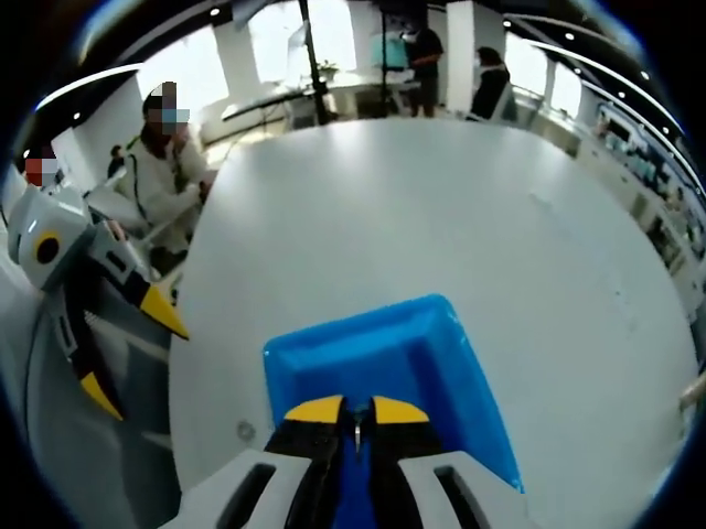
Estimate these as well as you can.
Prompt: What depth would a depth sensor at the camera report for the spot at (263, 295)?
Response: approximately 0.229 metres

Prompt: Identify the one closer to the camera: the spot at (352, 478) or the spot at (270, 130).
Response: the spot at (352, 478)

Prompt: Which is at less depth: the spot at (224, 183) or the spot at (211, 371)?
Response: the spot at (211, 371)

